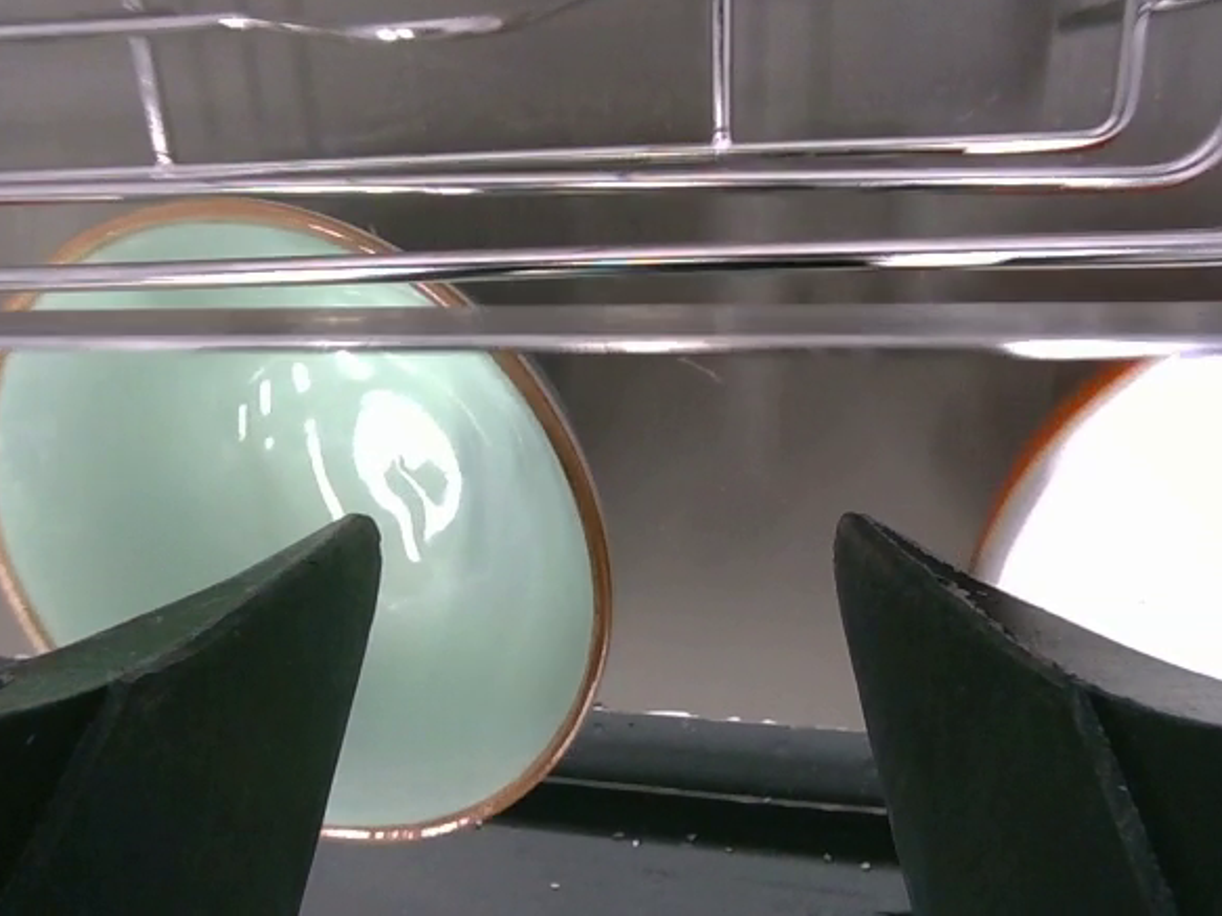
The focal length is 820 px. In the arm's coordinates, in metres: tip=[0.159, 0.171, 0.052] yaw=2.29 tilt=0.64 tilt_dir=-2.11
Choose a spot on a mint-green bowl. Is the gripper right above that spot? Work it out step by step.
Mint-green bowl: pixel (135, 476)
Going straight down, the gripper lands at: (606, 531)
Offset right in the picture ≈ -0.095 m
Offset up in the picture ≈ 0.004 m
Picture right, in the arm's axes = (cos(yaw), sin(yaw)) = (cos(2.29), sin(2.29)) = (-0.659, 0.752)
Picture up, in the arm's axes = (-sin(yaw), cos(yaw)) = (-0.752, -0.659)
Move = offset right · picture right + offset up · picture up = -0.095 · (-0.659, 0.752) + 0.004 · (-0.752, -0.659) = (0.060, -0.074) m
Target = tip + move = (0.159, 0.171) + (0.060, -0.074) = (0.219, 0.097) m
Length of the move = √(0.060² + (-0.074)²) = 0.095 m
Lined up (within 0.02 m)? 0.095 ≥ 0.02, so no
